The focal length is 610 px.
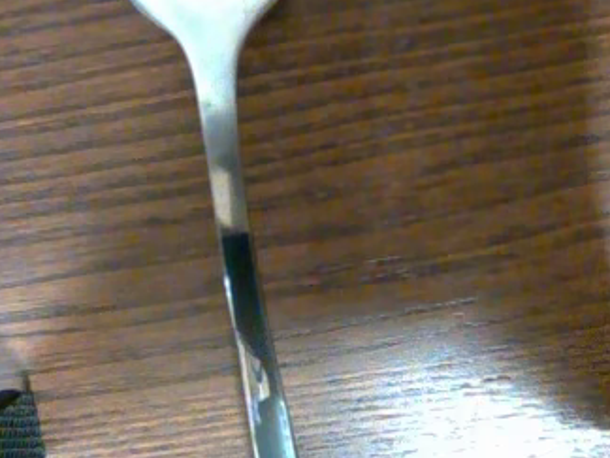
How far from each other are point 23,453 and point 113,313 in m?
0.025

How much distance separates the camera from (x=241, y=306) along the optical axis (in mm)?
95

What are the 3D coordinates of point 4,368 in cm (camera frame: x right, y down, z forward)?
(-4.8, 2.2, 9.9)

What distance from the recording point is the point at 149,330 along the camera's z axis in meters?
0.097

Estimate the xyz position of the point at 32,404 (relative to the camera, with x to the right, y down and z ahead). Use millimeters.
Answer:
(-42, 27, 98)

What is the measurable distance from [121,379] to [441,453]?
0.054 metres

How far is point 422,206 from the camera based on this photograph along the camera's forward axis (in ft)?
0.299

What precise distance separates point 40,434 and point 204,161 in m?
0.053

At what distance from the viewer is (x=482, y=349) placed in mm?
98

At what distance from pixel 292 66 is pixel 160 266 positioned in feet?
0.118

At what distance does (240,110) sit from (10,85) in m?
0.032

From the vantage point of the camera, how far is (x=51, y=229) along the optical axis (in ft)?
0.303

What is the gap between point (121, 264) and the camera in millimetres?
94

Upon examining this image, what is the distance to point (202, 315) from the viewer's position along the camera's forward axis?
9.6 centimetres

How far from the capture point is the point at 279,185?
0.090 meters

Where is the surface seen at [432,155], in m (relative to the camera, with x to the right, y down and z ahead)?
(0.019, -0.011, 0.089)

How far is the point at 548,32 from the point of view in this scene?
3.29 inches

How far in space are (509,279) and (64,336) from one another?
0.229 ft

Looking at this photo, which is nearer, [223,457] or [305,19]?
[305,19]
